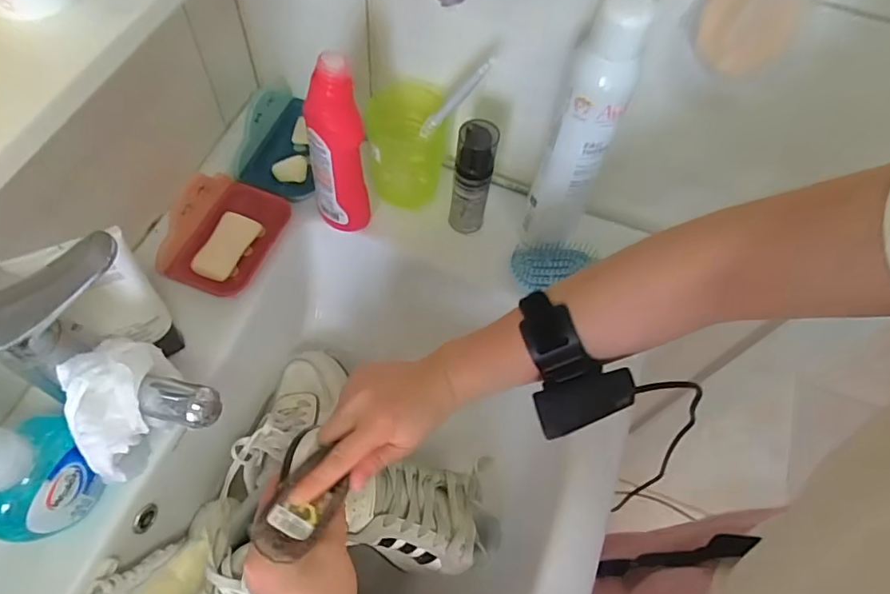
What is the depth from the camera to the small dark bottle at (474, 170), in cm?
53.9
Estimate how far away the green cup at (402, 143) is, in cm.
56.1
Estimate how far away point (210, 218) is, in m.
0.51
